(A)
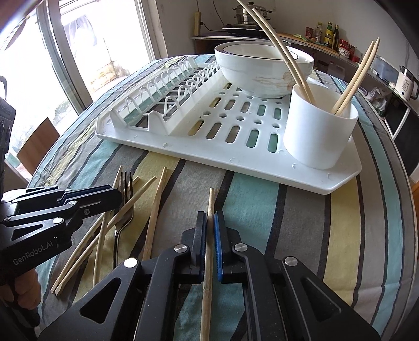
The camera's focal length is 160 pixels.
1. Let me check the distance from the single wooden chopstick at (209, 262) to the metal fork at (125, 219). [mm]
85 mm.
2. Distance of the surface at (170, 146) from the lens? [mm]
168 mm.
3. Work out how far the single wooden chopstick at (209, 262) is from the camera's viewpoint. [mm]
106 mm.
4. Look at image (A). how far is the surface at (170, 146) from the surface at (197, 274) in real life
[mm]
133 mm.
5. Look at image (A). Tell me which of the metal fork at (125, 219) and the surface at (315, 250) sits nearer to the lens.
The surface at (315, 250).
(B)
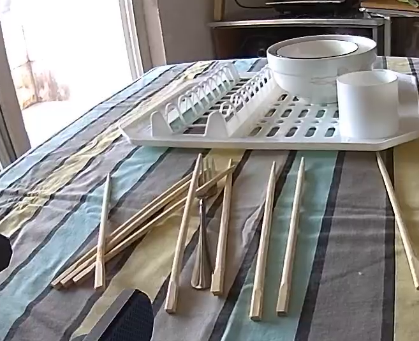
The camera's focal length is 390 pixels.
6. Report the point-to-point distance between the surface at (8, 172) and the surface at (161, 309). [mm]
394 mm.
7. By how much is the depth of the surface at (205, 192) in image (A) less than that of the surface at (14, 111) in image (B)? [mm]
959 mm.
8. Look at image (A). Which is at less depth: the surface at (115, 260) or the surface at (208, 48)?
The surface at (115, 260).
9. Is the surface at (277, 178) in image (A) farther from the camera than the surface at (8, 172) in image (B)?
No.
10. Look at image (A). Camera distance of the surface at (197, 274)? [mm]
66 mm.
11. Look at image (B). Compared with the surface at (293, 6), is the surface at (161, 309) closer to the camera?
Yes.
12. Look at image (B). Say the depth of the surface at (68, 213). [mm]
396 mm.
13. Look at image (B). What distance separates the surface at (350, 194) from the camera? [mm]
331 mm.
